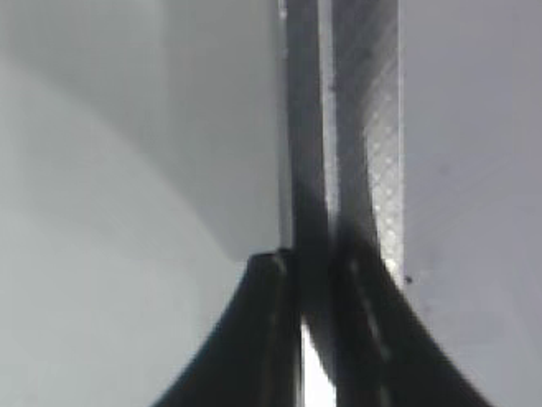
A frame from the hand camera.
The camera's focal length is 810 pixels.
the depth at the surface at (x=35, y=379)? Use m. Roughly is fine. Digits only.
0.15
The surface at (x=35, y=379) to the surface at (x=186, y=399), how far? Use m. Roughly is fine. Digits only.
0.07
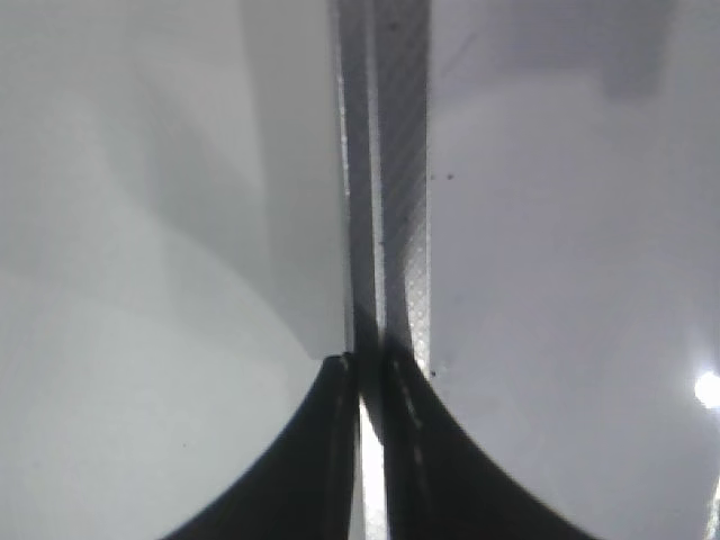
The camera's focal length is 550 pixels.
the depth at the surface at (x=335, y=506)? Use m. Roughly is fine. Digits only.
0.07
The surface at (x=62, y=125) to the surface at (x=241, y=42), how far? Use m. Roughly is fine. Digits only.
0.04
